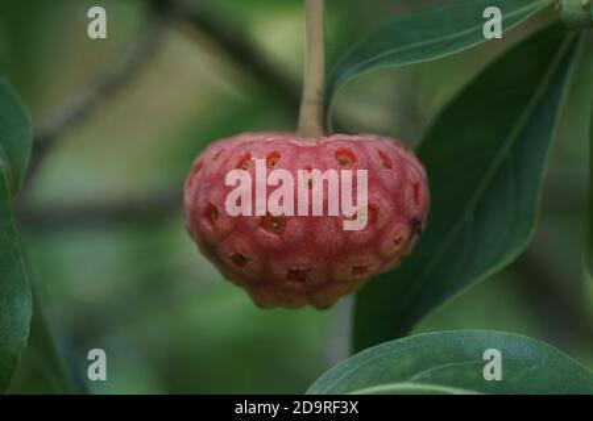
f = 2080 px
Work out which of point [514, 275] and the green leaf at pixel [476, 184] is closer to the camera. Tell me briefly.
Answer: The nearer one is the green leaf at pixel [476, 184].
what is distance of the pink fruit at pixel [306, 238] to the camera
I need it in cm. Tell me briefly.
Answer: The pink fruit at pixel [306, 238] sits about 20.8 cm away.
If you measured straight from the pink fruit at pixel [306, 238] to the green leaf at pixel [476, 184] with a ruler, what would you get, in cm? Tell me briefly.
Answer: Around 4.1 cm, point to point.
